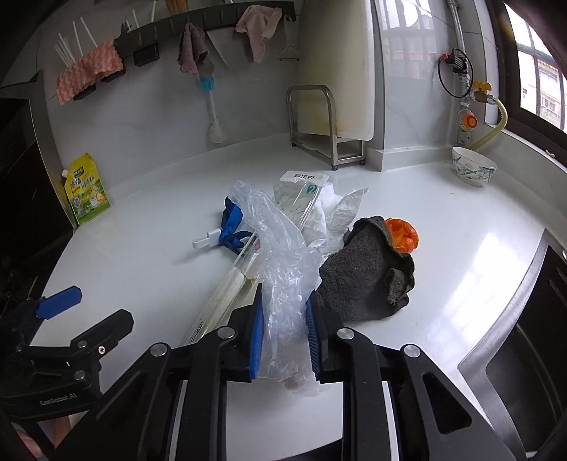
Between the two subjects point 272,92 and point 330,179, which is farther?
point 272,92

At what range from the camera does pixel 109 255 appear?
0.283m

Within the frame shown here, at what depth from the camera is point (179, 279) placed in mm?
228

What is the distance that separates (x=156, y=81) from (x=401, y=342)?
2.126 feet

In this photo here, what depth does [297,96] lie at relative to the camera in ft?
1.473

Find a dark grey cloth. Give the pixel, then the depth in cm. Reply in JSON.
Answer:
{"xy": [368, 276], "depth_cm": 16.4}

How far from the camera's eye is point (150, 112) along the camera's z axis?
388 millimetres

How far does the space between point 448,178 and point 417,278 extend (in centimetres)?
32.0

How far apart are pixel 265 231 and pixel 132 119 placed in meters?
0.539

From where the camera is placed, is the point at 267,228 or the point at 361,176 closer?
the point at 267,228

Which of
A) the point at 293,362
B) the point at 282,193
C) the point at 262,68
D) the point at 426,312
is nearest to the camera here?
the point at 293,362

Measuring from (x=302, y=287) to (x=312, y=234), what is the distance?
9.8 centimetres

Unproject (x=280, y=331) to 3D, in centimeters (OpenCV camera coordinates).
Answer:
(-0.2, 3.9, 9.1)

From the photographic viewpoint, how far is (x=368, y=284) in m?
0.162

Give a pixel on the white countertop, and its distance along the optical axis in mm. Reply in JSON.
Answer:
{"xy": [443, 220], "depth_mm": 256}

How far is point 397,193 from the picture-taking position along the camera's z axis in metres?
0.319

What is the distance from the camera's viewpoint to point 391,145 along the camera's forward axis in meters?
0.371

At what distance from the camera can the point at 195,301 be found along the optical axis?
20.3 centimetres

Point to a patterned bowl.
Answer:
(472, 170)

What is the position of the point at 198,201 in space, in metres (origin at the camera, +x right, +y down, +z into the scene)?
(-0.157, -0.074, 0.372)
